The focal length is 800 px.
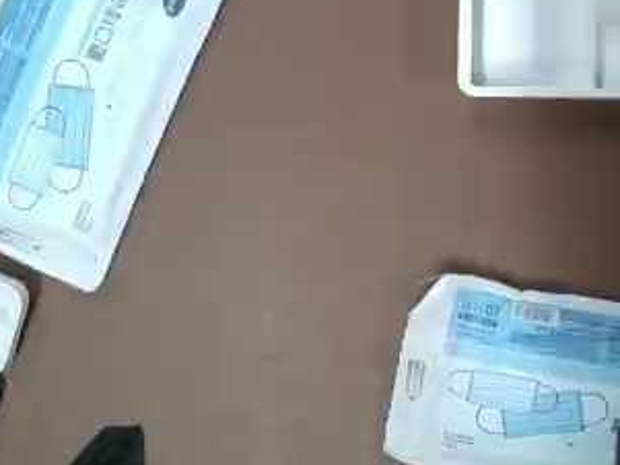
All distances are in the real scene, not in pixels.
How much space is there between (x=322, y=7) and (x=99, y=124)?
17.4 cm

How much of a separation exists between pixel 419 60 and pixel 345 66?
0.169ft

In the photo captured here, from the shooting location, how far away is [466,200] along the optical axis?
21.76 inches

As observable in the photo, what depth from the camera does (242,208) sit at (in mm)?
579

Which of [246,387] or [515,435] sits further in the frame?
[246,387]

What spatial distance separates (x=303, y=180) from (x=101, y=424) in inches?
9.30

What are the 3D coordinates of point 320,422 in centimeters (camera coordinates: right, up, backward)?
(0.9, -13.8, -59.5)

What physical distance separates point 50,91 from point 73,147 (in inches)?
1.61

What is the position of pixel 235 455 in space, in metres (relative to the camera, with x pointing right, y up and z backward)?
(-0.052, -0.163, -0.610)

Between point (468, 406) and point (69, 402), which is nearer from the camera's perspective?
point (468, 406)

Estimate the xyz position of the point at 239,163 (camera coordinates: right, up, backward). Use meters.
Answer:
(-0.048, 0.049, -0.574)

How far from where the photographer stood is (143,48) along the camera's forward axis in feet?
1.853

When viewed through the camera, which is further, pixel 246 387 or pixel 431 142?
pixel 246 387

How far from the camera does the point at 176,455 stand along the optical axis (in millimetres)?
617

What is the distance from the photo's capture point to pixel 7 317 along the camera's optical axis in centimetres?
60.6

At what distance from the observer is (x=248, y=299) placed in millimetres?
589

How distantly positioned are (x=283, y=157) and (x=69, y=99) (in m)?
0.152

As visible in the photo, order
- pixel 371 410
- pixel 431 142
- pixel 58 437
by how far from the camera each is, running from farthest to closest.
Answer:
pixel 58 437
pixel 371 410
pixel 431 142

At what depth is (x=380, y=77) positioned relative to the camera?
54.9 cm

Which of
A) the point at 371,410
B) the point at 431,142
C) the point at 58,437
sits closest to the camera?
the point at 431,142

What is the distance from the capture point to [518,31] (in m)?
0.526

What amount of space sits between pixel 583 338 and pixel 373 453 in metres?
0.175

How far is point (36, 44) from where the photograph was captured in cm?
57.2
